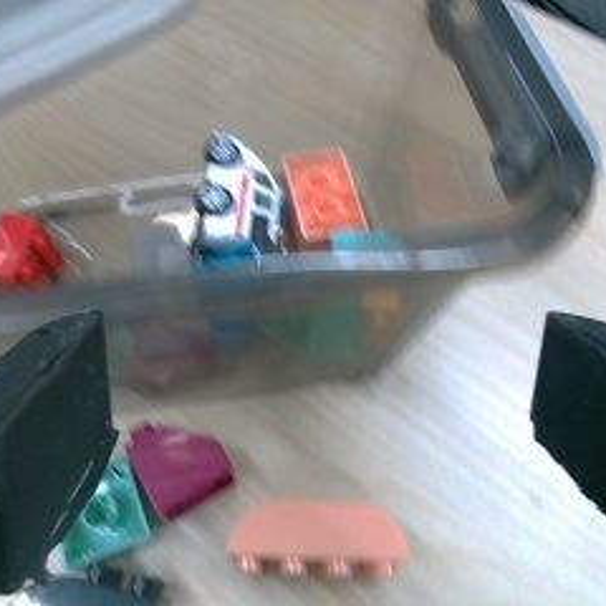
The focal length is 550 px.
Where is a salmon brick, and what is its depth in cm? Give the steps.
Position in the image: (319, 536)
Opposite edges: (228, 539), (405, 539)
Apparent size = 405 - 228 = 177 px
True size ~ 6.2 cm
Depth = focal length * true size / apparent size = 550 * 6.2 / 177 = 19.3 cm
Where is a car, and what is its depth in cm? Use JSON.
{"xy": [236, 190], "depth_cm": 24.7}
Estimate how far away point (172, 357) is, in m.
0.19
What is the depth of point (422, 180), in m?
0.23
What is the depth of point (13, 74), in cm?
33.0
